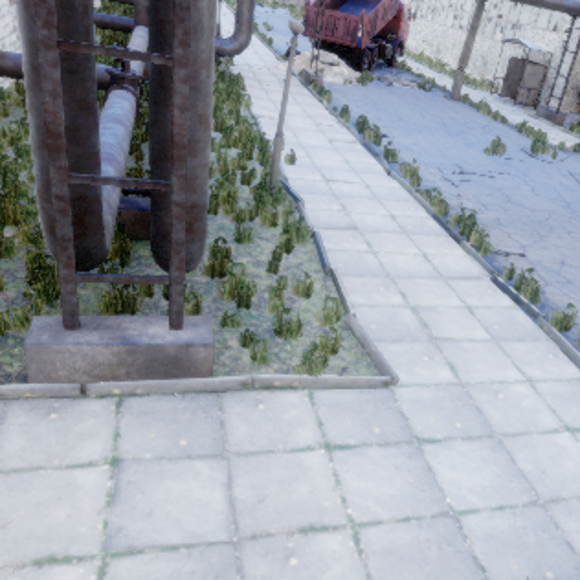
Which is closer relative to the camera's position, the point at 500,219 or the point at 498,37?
the point at 500,219

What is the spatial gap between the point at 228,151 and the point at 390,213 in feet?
15.7

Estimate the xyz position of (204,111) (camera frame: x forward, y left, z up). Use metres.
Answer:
(5.94, 0.76, 1.70)

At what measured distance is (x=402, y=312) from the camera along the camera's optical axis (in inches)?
343

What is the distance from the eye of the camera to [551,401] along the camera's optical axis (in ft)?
23.1

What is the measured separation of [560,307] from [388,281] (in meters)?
3.04

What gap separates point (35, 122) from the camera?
5.79m

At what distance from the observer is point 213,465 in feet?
18.4

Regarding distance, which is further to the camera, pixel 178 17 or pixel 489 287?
pixel 489 287

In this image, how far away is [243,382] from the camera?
21.8 ft

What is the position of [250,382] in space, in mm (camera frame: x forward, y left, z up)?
(6841, 407, -1076)

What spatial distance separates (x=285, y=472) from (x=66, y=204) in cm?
317

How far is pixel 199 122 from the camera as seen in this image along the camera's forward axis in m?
5.94

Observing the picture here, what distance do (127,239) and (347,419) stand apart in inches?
183

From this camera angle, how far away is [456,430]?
20.9 feet

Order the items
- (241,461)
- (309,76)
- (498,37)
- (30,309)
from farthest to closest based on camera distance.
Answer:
1. (498,37)
2. (309,76)
3. (30,309)
4. (241,461)

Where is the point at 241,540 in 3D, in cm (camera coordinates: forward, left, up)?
(490, 38, -209)

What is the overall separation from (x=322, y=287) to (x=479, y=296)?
2.71 m

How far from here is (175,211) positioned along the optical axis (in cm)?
594

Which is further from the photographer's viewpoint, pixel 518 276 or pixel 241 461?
pixel 518 276

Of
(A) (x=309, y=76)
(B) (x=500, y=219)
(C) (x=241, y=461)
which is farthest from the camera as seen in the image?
(A) (x=309, y=76)

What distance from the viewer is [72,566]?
4.62 m

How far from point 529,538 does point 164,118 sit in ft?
17.1
